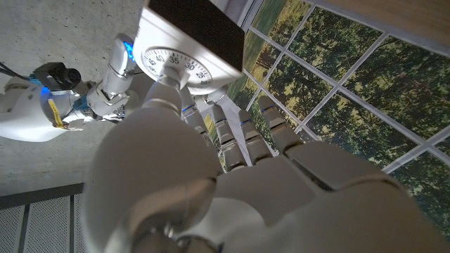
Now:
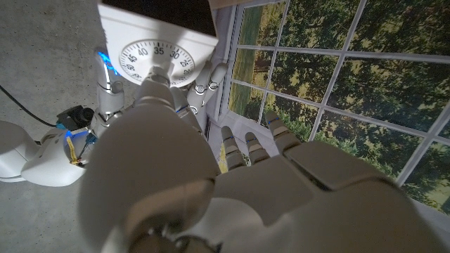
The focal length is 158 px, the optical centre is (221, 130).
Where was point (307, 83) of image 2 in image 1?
[298, 99]
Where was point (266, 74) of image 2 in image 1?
[266, 71]
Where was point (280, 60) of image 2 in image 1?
[284, 65]
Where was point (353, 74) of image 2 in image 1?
[337, 108]
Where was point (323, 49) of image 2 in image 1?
[323, 73]
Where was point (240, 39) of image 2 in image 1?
[254, 21]
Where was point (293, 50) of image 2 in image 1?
[298, 61]
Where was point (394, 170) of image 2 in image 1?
hidden
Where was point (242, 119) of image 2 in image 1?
[231, 103]
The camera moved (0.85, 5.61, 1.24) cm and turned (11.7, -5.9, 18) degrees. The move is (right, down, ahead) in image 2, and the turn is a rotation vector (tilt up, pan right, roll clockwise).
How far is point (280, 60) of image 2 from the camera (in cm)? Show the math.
Match in image 1: (284, 65)
Lens distortion: small, but non-square pixels can throw off triangulation
Estimated depth ≈ 52.0 cm
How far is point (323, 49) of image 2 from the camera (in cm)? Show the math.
Match in image 1: (323, 73)
Lens distortion: small, but non-square pixels can throw off triangulation
Estimated depth ≈ 42.5 cm
